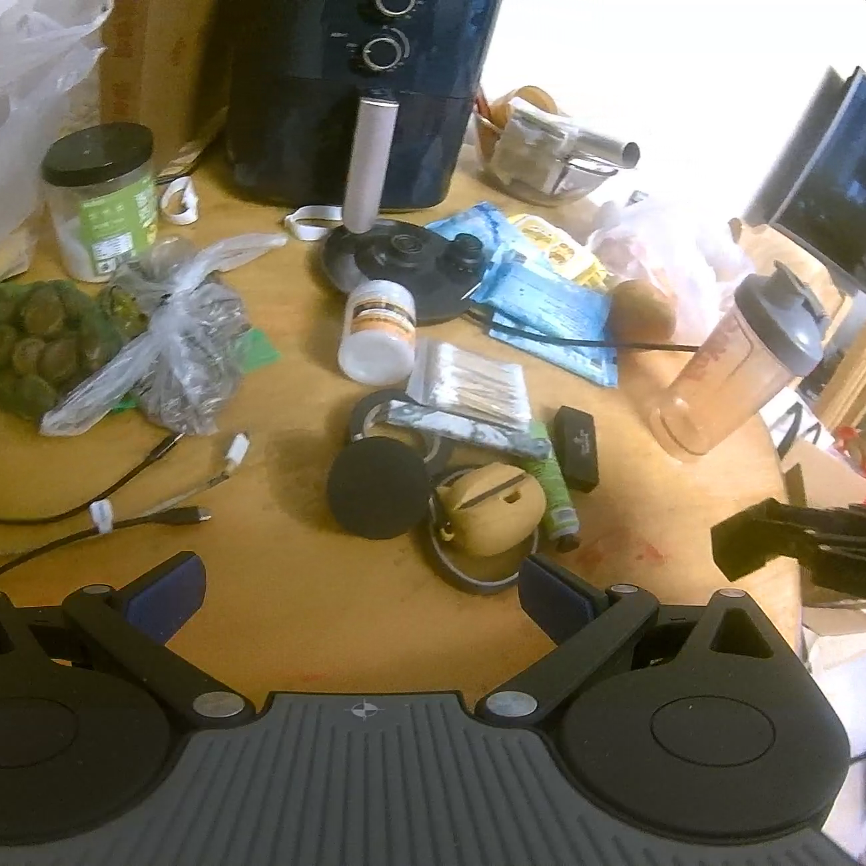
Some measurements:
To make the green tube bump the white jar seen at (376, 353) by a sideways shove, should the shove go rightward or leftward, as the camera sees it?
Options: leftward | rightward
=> leftward
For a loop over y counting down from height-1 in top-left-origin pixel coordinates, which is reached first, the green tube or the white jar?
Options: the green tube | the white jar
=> the green tube
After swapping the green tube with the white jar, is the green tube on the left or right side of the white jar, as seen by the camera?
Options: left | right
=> left
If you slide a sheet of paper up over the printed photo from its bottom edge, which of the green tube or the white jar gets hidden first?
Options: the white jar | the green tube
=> the green tube
